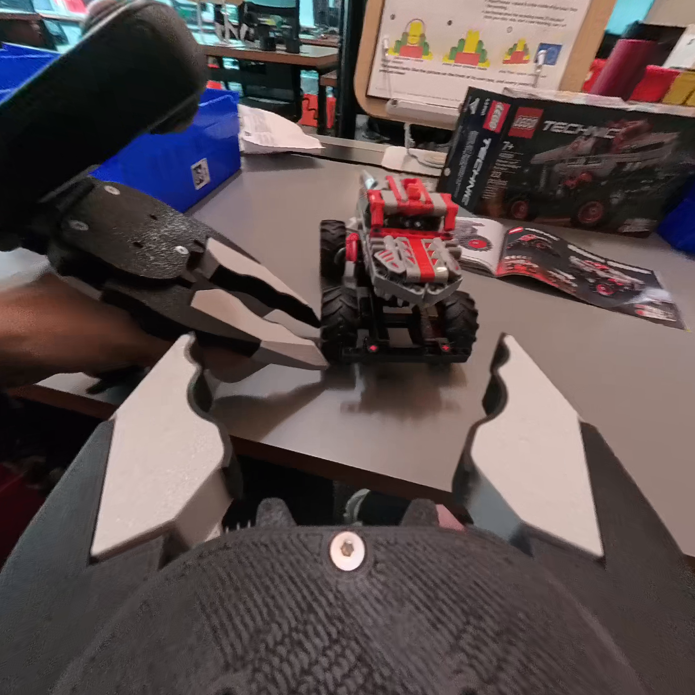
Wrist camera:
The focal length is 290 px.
**Question:** What's the 3D distance the surface at (520, 412) to the surface at (658, 200) in cm? Format: JSON
**Answer:** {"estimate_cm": 54.5}

**Question:** How much more depth does the surface at (514, 133) have than the surface at (597, 407) in cm? Format: JSON
**Answer:** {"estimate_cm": 15.2}

**Question:** The surface at (462, 26) vs the surface at (520, 412), which is nearer the lens? Format: JSON
**Answer:** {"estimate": "surface at (520, 412)"}

**Question:** Let me know the depth of the surface at (105, 231). (Unit: cm) Format: JSON
**Answer:** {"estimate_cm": 13.2}

**Question:** At what distance from the camera does the surface at (586, 488) appear in cm? Format: JSON
**Answer:** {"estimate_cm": 6.3}

**Question:** Can you tell how far the surface at (658, 200) is from the camera in cm? Format: JSON
**Answer:** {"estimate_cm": 40.2}

